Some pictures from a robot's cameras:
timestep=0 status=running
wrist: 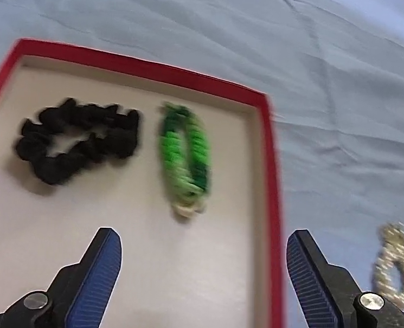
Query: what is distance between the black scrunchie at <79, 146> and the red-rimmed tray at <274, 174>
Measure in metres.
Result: Looks like 0.138 m.
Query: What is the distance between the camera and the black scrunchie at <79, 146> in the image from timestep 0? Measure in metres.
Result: Estimated at 0.213 m.
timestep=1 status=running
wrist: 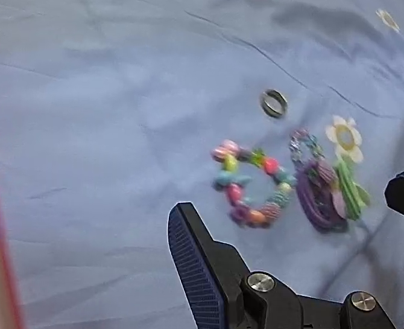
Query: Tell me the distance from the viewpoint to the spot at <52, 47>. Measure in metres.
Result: Depth: 0.224 m.
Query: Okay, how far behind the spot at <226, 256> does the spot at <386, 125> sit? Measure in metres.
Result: About 0.259 m further away.
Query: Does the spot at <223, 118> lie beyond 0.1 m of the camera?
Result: yes
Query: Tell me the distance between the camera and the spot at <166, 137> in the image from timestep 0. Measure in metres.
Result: I'd say 0.246 m.
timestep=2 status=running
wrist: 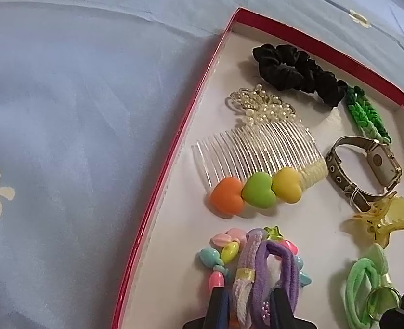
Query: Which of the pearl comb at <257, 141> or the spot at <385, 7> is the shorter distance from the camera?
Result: It's the pearl comb at <257, 141>.
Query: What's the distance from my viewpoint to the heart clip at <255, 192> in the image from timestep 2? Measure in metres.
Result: 0.159 m from the camera.
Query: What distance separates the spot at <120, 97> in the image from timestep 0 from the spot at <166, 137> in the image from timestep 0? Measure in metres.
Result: Around 0.052 m.
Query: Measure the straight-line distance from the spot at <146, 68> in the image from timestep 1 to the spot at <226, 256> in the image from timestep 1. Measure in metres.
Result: I get 0.186 m.
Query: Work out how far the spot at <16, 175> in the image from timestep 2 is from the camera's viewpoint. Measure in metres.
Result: Roughly 0.147 m from the viewpoint.
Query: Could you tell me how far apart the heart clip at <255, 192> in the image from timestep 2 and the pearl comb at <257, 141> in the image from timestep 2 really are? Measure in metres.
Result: It comes to 0.040 m.
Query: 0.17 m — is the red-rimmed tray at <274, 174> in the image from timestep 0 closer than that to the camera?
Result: no
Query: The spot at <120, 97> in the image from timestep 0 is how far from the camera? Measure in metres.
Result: Roughly 0.256 m from the viewpoint.
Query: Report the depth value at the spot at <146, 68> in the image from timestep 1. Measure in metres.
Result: The camera is 0.252 m from the spot at <146, 68> in the image from timestep 1.
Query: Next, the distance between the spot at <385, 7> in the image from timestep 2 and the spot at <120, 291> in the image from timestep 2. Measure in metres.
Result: It comes to 0.706 m.
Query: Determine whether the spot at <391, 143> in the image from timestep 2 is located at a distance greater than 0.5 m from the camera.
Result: no
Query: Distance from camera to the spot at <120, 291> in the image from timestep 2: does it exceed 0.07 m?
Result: yes
